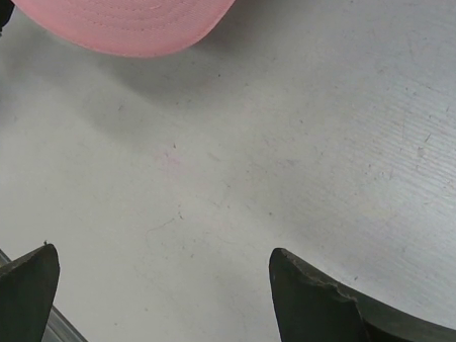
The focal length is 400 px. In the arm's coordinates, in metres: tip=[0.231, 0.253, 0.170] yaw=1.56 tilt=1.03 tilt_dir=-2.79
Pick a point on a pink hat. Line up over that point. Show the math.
Pink hat: at (142, 10)
Going straight down, the gripper lands at: (281, 244)
Error right in the picture ~ -0.049 m
Error up in the picture ~ 0.135 m
Picture right, in the arm's axes = (cos(yaw), sin(yaw)) = (cos(1.56), sin(1.56)) = (0.011, 1.000)
Picture up, in the arm's axes = (-sin(yaw), cos(yaw)) = (-1.000, 0.011)
Move = error right * picture right + error up * picture up = -0.049 * (0.011, 1.000) + 0.135 * (-1.000, 0.011) = (-0.136, -0.048) m
New position = tip + move = (0.231, 0.253) + (-0.136, -0.048) = (0.095, 0.205) m
Length of the move = sqrt((-0.136)**2 + (-0.048)**2) = 0.144 m
Lined up already (within 0.02 m)? 0.144 >= 0.02, so no
